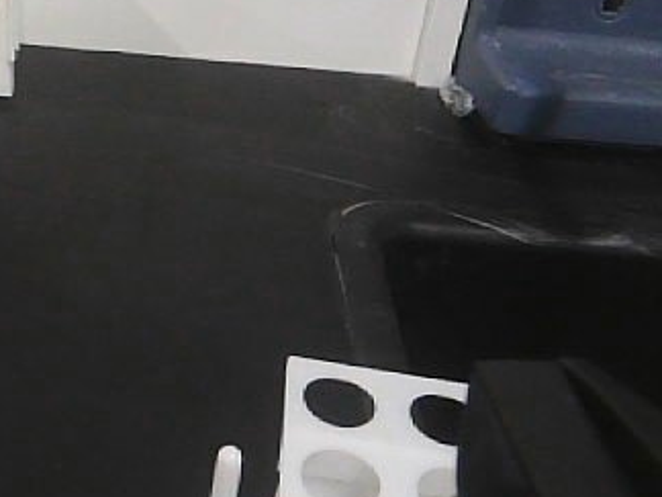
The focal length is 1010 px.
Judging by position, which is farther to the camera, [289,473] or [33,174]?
[33,174]

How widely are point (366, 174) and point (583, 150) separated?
158 mm

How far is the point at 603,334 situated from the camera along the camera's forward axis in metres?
0.549

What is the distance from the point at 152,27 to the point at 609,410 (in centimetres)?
65.8

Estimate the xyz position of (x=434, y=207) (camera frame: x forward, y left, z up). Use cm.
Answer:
(61.5, -6.1, 2.4)

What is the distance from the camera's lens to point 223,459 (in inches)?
13.15

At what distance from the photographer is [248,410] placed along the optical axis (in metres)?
0.454

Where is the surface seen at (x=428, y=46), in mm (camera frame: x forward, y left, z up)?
(743, -71, 148)

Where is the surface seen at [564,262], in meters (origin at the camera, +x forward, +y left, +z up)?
(0.599, -0.132, -0.007)

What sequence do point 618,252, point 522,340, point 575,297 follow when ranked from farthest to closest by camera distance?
point 618,252 > point 575,297 > point 522,340

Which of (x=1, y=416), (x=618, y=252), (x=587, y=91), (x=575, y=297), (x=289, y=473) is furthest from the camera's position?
(x=587, y=91)

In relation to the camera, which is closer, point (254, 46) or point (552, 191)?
point (552, 191)

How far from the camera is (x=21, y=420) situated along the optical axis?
0.425 m

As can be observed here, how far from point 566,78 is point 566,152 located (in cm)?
4.9

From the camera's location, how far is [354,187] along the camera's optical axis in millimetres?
621

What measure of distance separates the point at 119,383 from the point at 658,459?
14.82 inches

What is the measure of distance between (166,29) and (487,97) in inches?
9.26

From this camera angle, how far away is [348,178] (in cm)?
62.8

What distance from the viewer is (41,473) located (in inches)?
15.91

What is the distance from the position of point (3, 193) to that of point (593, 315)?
0.329m

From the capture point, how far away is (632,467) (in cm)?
10.3

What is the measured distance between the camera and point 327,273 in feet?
1.791

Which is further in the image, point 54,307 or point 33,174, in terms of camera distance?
point 33,174
